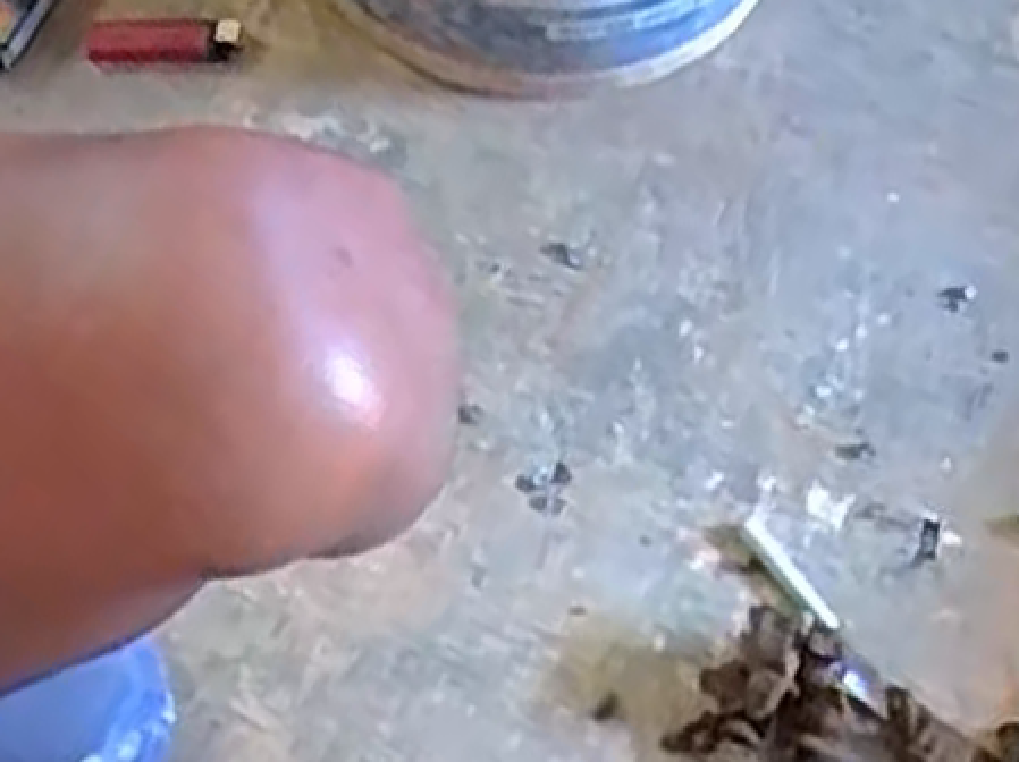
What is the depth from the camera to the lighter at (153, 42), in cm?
88.0
